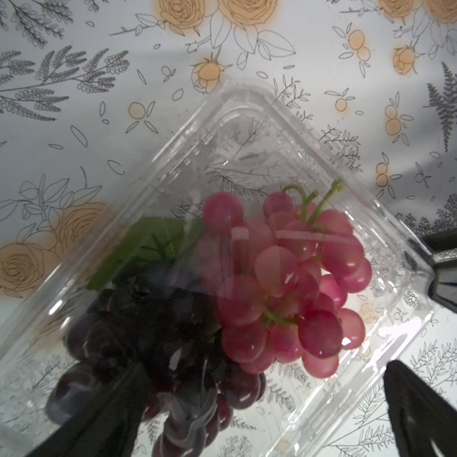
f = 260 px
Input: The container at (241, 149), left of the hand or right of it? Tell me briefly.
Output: The container at (241, 149) lies to the gripper's left.
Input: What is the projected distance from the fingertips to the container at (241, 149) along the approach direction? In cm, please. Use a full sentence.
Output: In the pointing direction, the distance still to close between the jaws and the container at (241, 149) is 10.8 cm.
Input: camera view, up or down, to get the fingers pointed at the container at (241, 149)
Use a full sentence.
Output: For pointing at the container at (241, 149), the required shift in the wrist image is up.
